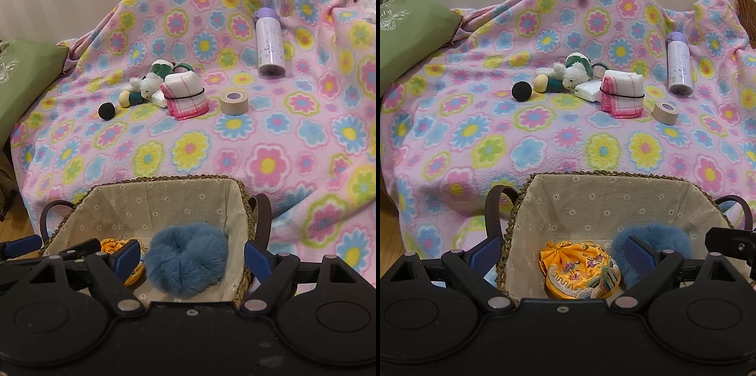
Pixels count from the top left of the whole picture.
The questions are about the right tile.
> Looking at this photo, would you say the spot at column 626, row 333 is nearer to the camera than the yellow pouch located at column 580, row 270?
yep
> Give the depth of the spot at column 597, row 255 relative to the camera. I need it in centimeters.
That's 21.8 cm.
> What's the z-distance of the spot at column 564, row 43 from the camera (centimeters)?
The camera is 44.9 cm from the spot at column 564, row 43.
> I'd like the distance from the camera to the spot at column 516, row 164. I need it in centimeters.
It's about 27.6 cm away.
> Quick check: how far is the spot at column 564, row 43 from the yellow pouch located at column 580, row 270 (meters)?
They're about 0.504 m apart.
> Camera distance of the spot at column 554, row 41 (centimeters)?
The depth is 44.8 cm.
